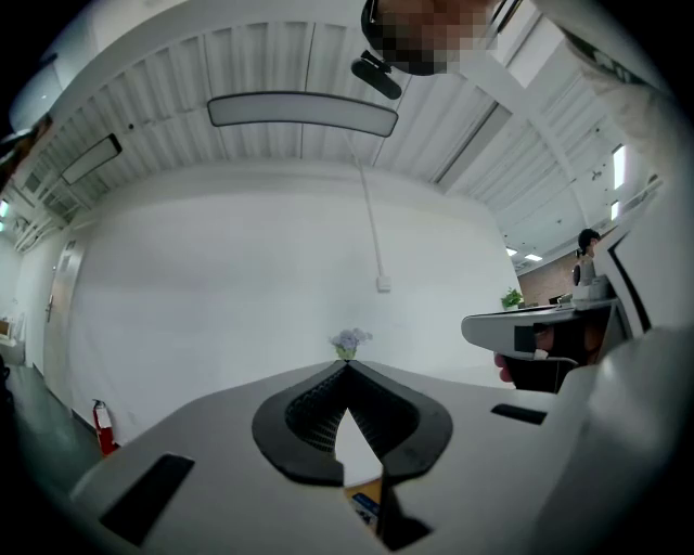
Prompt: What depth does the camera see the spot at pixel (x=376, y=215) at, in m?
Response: The spot at pixel (x=376, y=215) has a depth from the camera of 1.250 m.

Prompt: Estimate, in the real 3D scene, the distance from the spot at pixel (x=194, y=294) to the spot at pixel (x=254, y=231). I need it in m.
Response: The 3D distance between the spot at pixel (x=194, y=294) and the spot at pixel (x=254, y=231) comes to 0.543 m.

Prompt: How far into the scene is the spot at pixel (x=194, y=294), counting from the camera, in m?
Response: Measured from the camera, the spot at pixel (x=194, y=294) is 0.758 m away.

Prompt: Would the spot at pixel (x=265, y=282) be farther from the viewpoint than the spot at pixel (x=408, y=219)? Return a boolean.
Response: false

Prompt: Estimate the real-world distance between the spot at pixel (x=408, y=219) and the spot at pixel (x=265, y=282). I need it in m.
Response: The direct distance between the spot at pixel (x=408, y=219) and the spot at pixel (x=265, y=282) works out to 1.215 m.

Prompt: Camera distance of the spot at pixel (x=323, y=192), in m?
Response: Along the camera's viewing axis, the spot at pixel (x=323, y=192) is 1.223 m out.

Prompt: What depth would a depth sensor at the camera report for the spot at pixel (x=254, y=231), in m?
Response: Relative to the camera, the spot at pixel (x=254, y=231) sits at a depth of 0.978 m.

